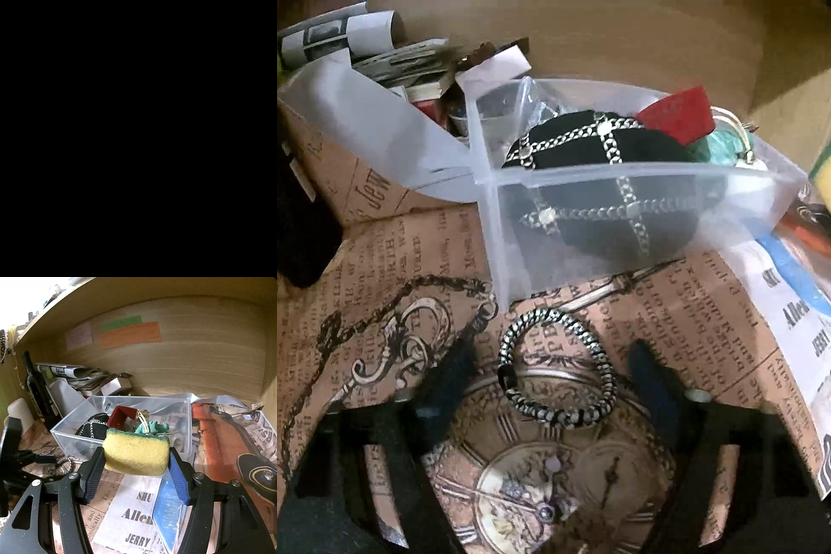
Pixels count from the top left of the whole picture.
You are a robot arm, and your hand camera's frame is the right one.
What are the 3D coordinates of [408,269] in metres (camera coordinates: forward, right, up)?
(0.147, -0.092, 0.005)

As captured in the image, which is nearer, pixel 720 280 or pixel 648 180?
pixel 648 180

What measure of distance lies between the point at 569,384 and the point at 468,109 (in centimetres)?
14.4

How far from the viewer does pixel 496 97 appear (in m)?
0.170

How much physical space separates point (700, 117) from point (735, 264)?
0.107 meters

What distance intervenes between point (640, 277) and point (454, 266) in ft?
0.372

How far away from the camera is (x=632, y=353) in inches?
4.22

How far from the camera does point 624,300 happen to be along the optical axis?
0.143 m

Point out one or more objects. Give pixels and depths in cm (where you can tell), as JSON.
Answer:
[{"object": "black-and-white braided hair tie", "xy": [558, 366]}, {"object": "bin", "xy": [595, 200], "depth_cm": 9.0}]

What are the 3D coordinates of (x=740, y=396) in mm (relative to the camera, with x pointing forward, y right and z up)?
(102, 99, -63)

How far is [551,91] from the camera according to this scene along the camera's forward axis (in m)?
0.178

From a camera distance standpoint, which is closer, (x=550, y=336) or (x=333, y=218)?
(x=550, y=336)

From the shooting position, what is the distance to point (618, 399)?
107 mm

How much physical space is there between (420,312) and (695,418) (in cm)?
13.7

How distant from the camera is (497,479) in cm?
8.1

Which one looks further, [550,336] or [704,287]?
[704,287]

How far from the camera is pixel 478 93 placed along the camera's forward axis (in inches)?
6.37

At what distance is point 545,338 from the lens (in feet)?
0.417
